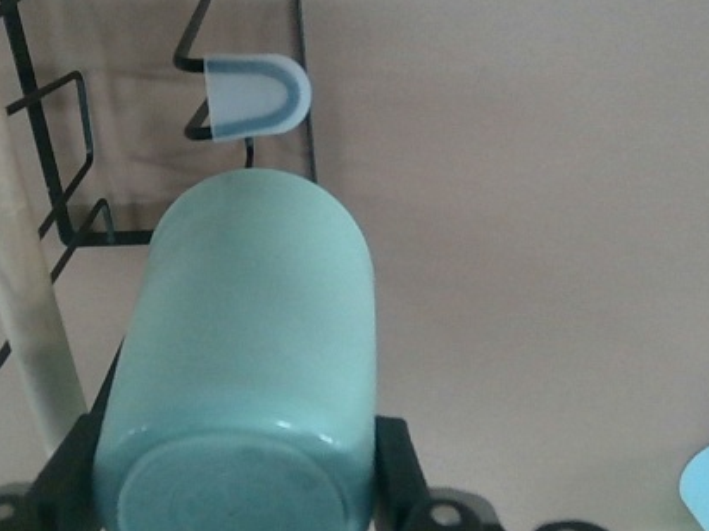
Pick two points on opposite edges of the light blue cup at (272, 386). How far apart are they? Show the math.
Actual size ≈ 5.5 cm
Edge pixels: (116, 377), (375, 392)
Apparent size = √((375 - 116)² + (392 - 377)²) = 259 px
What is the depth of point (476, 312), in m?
0.360
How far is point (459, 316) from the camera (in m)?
0.361
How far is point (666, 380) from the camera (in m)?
0.374
